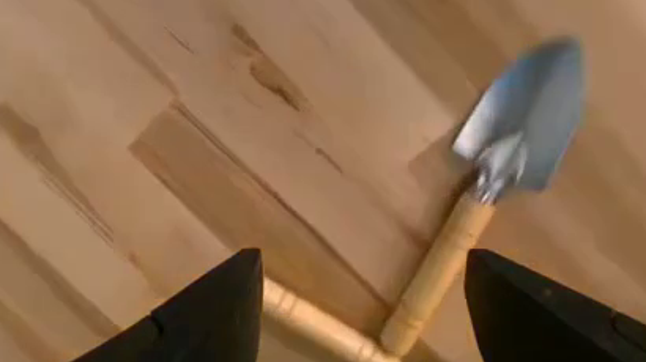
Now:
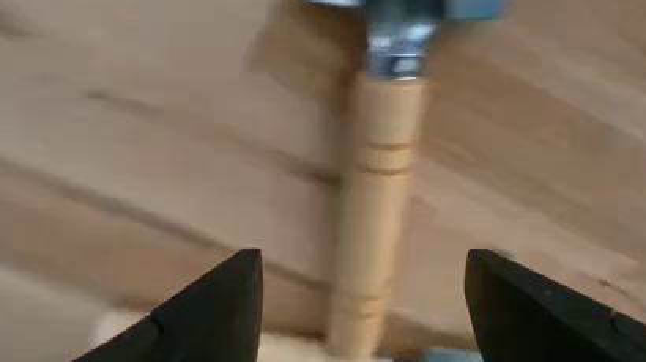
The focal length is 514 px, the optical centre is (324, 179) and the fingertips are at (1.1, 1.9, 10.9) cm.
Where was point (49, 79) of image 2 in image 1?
[300, 134]
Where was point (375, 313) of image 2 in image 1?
[418, 329]
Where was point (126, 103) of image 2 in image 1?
[333, 162]
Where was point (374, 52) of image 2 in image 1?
[477, 187]
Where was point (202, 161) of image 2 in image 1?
[357, 208]
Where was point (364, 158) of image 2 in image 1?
[449, 235]
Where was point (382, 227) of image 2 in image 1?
[443, 277]
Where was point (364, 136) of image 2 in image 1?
[453, 225]
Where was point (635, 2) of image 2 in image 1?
[611, 211]
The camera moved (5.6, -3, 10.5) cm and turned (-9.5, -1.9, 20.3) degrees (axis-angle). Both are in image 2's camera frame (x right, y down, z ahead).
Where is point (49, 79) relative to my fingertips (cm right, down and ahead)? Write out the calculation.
In image 1: (300, 134)
Lens distortion: small
With the camera's turn undone = (300, 134) rotated by (9.5, 1.9, -20.3) degrees = (287, 57)
Shift in x = 287 − 49 = 238 px
Pixels from centre = 287 − 324 = -37 px
Depth = (focal length × move right − pixels from centre × move ahead) ÷ shift = (514 × 5.6 − (-37) × 10.5) ÷ 238 = (2878.4 − (-388.5)) ÷ 238 = 3266.9 ÷ 238 = 13.7 cm
Right of the camera = (x − centre x) × depth ÷ focal length = (49 − 324) × 13.7 ÷ 514 = -7.3 cm
Down from the camera = (y − centre y) × depth ÷ focal length = (79 − 179) × 13.7 ÷ 514 = -2.7 cm
Offset = (right, down, depth) − fingertips = (-7.3, -2.7, 13.7) − (1.1, 1.9, 10.9) = (-8.4, -4.6, 2.8) cm
Between the fingers? no
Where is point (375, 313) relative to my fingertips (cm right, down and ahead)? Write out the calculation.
In image 1: (418, 329)
Lens distortion: small
With the camera's turn undone = (418, 329) rotated by (9.5, 1.9, -20.3) degrees = (463, 199)
Shift in y = 199 − 313 = -114 px
Pixels from centre = 199 − 179 = 20 px
Depth = (focal length × move down − pixels from centre × move ahead) ÷ shift = (514 × (-3) − 20 × 10.5) ÷ (-114) = (-1542 − 210) ÷ (-114) = -1752 ÷ (-114) = 15.4 cm
Right of the camera = (x − centre x) × depth ÷ focal length = (375 − 324) × 15.4 ÷ 514 = 1.5 cm
Down from the camera = (y − centre y) × depth ÷ focal length = (313 − 179) × 15.4 ÷ 514 = 4.0 cm
Offset = (right, down, depth) − fingertips = (1.5, 4.0, 15.4) − (1.1, 1.9, 10.9) = (0.4, 2.1, 4.5) cm
Between the fingers? no
